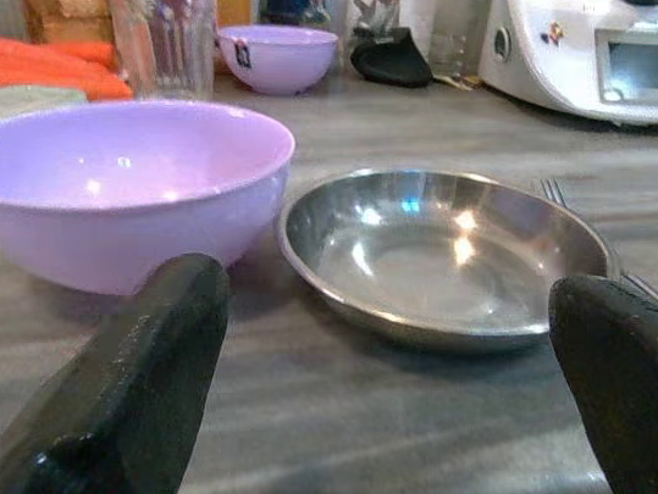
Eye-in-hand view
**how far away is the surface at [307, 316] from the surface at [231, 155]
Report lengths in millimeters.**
approximately 106 mm

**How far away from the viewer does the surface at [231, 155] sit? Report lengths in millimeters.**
approximately 272 mm

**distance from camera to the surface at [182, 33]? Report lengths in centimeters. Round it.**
approximately 39 cm

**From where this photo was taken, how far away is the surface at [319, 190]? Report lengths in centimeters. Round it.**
approximately 26 cm

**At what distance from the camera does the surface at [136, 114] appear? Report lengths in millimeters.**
approximately 272 mm

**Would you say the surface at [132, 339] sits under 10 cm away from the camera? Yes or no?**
yes

